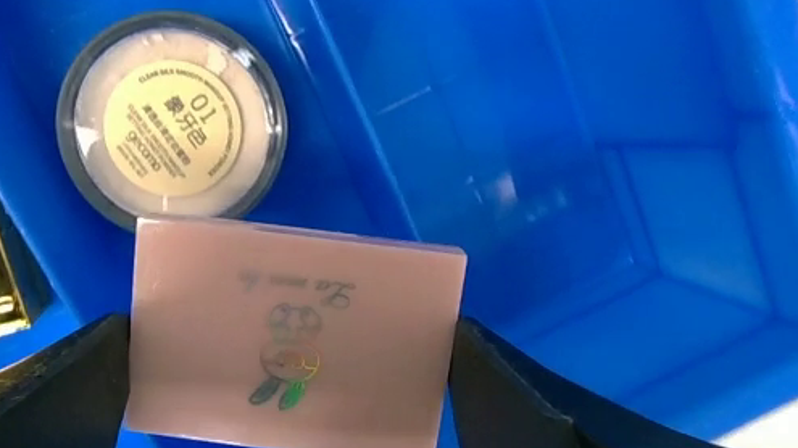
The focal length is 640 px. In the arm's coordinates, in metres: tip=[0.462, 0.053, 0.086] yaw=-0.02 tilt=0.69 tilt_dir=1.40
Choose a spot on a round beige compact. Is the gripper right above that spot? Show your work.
Round beige compact: at (171, 103)
Going straight down, the gripper lands at: (287, 329)
Offset right in the picture: about -0.028 m
Offset up in the picture: about 0.053 m
Picture right, in the arm's axes = (cos(yaw), sin(yaw)) = (cos(-0.02), sin(-0.02)) = (1.000, -0.020)
Picture up, in the arm's axes = (-sin(yaw), cos(yaw)) = (0.020, 1.000)
Move = offset right * picture right + offset up * picture up = -0.028 * (1.000, -0.020) + 0.053 * (0.020, 1.000) = (-0.027, 0.054) m
New position = tip + move = (0.462, 0.053) + (-0.027, 0.054) = (0.435, 0.107) m
Distance to move = sqrt((-0.027)^2 + 0.054^2) = 0.060 m
Lined up (within 0.02 m)? 0.060 >= 0.02, so no
